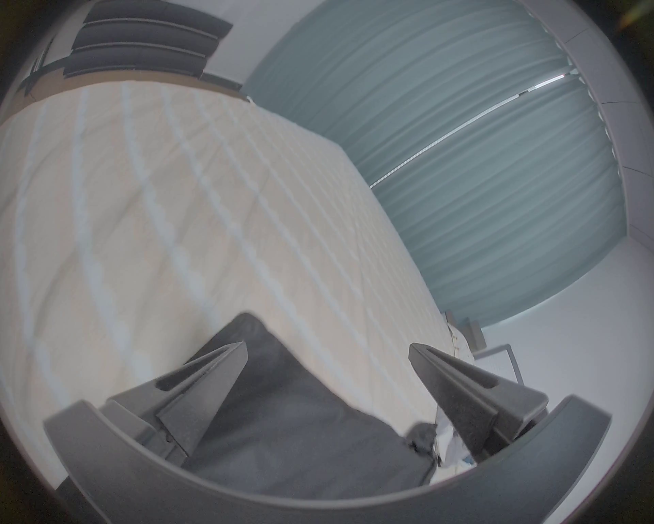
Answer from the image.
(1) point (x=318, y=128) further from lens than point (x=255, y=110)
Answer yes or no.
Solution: yes
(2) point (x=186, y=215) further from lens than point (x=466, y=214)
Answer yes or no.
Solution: no
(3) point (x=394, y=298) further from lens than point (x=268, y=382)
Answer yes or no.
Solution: yes
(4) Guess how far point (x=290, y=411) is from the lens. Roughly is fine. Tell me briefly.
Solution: Point (x=290, y=411) has a depth from the camera of 14 centimetres.
